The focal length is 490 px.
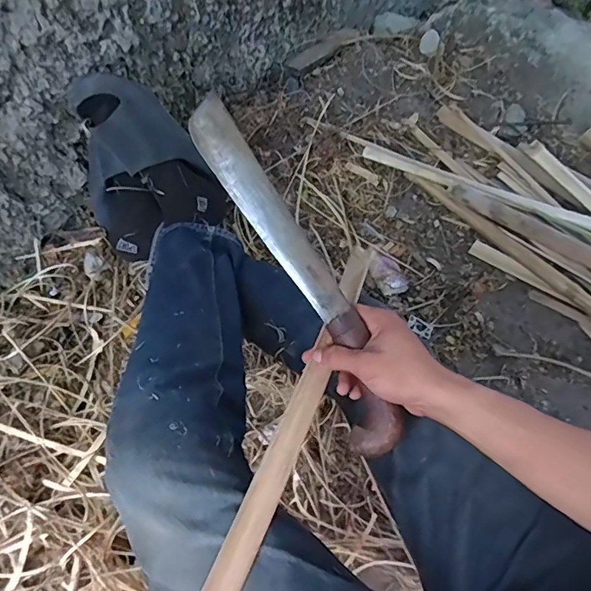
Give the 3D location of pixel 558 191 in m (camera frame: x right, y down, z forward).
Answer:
(0.556, -0.221, 1.028)

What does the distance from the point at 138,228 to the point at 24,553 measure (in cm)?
51.9

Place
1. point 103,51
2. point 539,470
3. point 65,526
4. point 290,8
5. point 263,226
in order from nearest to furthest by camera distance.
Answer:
1. point 539,470
2. point 263,226
3. point 65,526
4. point 103,51
5. point 290,8

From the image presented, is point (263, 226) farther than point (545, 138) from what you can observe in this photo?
No

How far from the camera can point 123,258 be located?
2.910 feet

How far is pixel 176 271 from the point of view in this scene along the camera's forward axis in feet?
2.128

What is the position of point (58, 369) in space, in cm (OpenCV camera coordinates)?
(-38.9, 12.1, 79.6)

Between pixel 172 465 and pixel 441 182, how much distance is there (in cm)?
81.8

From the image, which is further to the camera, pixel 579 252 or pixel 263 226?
pixel 579 252

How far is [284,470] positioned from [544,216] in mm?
798

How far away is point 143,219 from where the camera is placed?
0.835 m

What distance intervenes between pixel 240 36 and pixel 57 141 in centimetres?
43.7

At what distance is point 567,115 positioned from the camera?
1168 millimetres

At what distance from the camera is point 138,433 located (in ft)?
1.433

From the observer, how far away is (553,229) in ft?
3.107

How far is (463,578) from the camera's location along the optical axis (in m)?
0.446

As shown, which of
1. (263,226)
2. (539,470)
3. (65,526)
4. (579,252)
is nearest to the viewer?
(539,470)

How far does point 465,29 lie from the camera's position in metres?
1.268

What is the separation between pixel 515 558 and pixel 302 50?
111.7 cm

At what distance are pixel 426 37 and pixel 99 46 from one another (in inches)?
33.74

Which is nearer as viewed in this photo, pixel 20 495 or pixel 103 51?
pixel 20 495

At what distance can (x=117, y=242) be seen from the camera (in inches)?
34.47

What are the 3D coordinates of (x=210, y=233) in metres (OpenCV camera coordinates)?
(-0.128, -0.092, 0.727)
